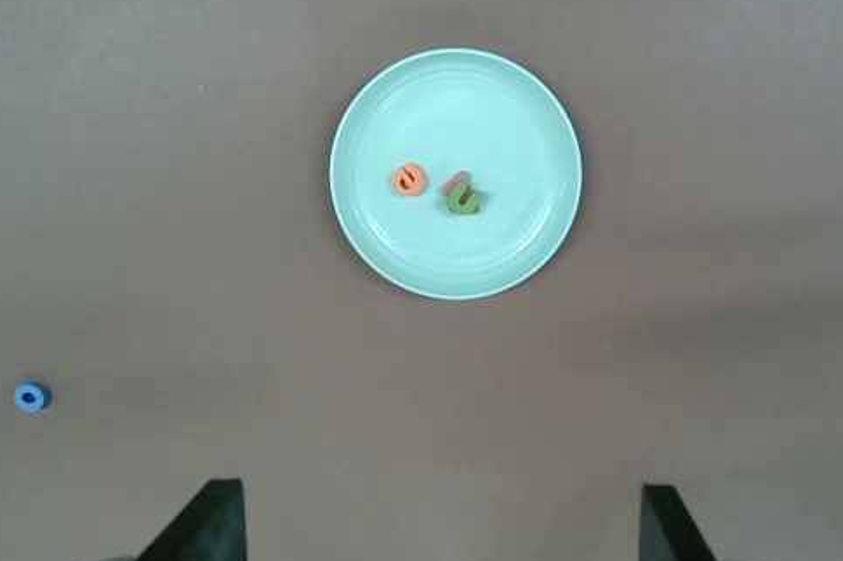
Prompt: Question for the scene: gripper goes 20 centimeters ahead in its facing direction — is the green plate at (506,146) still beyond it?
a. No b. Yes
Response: b.

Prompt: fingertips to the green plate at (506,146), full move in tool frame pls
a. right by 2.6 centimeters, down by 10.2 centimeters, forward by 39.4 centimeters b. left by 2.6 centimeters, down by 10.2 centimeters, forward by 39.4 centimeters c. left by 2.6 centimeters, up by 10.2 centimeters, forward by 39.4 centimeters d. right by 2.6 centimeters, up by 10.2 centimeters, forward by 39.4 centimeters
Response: d.

